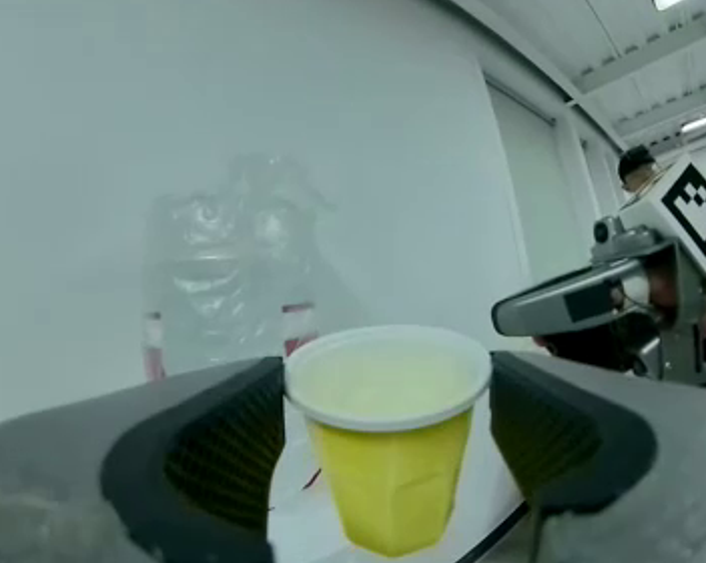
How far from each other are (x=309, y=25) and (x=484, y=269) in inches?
44.80

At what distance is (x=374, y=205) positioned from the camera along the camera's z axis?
2.954ft

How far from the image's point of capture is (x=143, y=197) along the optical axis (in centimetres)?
58.6

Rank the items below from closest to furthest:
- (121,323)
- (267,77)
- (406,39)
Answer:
(121,323)
(267,77)
(406,39)

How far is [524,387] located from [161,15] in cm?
104.9

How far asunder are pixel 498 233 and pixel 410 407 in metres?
1.326

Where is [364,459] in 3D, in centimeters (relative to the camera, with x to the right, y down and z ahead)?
(0.3, 6.2, 10.3)

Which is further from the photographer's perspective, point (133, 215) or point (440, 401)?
point (133, 215)

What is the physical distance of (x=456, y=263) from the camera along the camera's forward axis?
3.541 ft

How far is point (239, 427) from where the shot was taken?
9.3cm

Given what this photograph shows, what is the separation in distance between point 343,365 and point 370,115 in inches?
38.58

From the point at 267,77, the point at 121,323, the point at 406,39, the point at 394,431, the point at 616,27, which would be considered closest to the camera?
the point at 394,431

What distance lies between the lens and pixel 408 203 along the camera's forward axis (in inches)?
38.20

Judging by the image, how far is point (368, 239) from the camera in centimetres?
88.5

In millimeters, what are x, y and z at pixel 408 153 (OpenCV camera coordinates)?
(194, -447, 983)

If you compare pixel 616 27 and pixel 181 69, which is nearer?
pixel 181 69

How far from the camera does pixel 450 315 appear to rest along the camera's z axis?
1052 millimetres

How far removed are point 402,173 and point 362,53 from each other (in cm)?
48.8

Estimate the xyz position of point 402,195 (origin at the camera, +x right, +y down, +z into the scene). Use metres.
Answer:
(0.162, -0.281, 0.960)

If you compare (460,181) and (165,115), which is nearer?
(165,115)

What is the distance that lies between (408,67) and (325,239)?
33.10 inches

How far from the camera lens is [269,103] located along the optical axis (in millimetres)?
726

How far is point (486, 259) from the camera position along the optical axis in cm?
118.1
